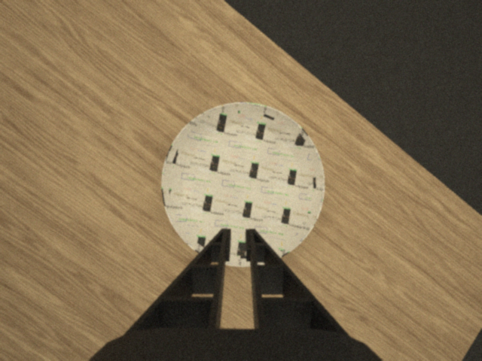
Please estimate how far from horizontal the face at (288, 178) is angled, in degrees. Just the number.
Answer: 0
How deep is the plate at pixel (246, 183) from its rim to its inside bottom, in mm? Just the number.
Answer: 23
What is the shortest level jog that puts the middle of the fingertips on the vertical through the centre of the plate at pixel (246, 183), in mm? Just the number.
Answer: 46
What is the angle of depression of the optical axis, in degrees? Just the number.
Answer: 83
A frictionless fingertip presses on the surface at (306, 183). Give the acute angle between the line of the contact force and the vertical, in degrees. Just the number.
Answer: 37
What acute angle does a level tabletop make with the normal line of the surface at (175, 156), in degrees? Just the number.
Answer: 42
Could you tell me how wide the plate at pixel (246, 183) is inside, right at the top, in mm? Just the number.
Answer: 199
